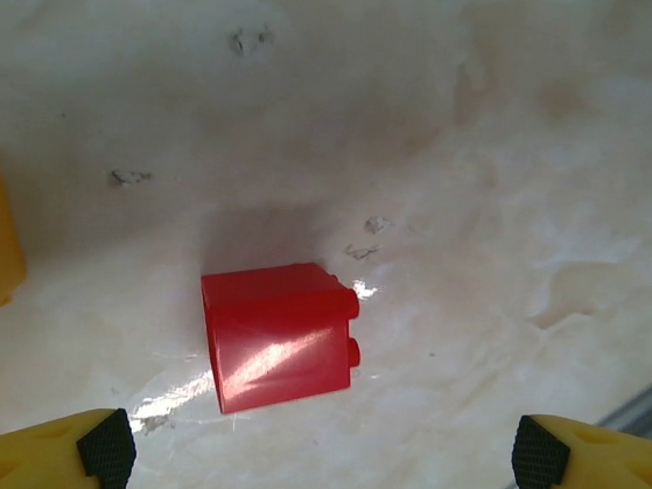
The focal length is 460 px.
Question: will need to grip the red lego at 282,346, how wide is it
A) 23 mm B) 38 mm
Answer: B) 38 mm

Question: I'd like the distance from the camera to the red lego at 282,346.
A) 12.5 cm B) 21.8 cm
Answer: A) 12.5 cm

